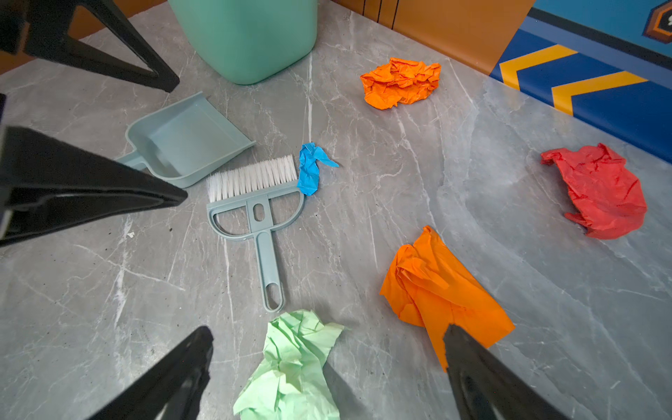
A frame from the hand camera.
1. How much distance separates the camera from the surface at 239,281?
around 24 centimetres
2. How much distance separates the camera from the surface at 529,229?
around 26 centimetres
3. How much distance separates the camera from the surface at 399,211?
around 27 centimetres
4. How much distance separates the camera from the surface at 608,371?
around 20 centimetres
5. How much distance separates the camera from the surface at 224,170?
around 30 centimetres
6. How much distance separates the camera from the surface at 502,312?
around 21 centimetres
